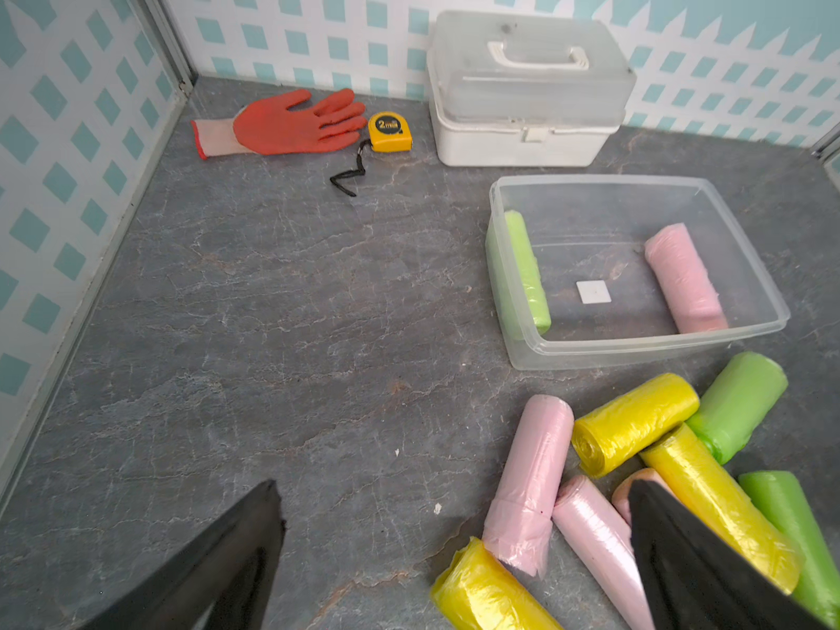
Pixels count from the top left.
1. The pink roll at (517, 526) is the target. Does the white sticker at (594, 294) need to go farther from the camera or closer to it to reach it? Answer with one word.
closer
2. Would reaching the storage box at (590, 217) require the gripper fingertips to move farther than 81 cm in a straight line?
no
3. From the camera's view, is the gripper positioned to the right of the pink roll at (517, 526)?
no
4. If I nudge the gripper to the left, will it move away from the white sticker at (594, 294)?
yes
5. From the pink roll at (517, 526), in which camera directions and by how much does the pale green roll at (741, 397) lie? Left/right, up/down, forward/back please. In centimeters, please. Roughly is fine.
26 cm right, 7 cm up, 9 cm forward
